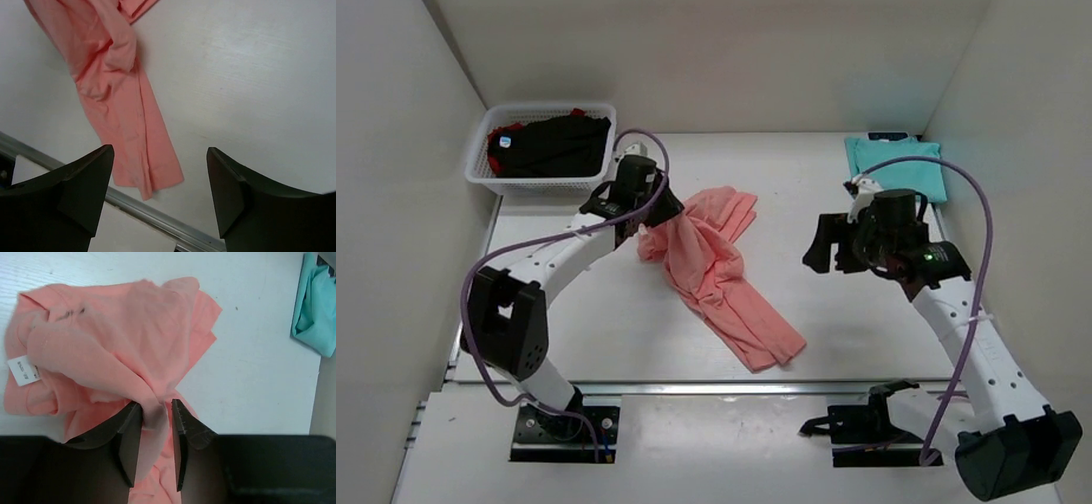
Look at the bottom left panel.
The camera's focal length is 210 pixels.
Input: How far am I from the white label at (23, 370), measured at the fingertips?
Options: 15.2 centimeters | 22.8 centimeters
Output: 15.2 centimeters
